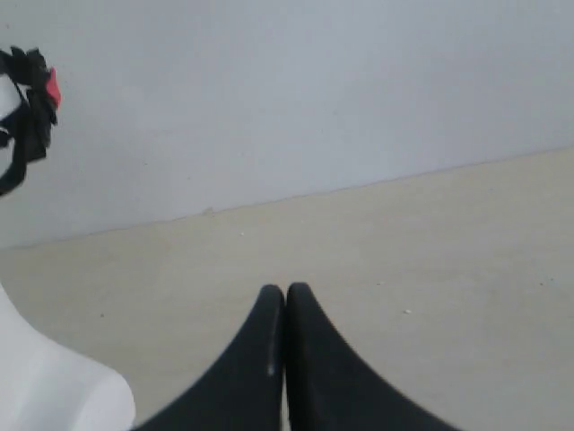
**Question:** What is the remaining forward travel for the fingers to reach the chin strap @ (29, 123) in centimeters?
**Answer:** 17.3 cm

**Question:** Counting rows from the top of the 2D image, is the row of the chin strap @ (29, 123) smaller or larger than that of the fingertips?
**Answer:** smaller

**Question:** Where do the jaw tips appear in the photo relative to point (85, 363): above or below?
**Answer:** above

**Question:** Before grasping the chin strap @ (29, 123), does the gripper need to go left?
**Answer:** yes

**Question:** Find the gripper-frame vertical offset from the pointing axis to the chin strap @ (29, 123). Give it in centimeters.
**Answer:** 1.9 cm up

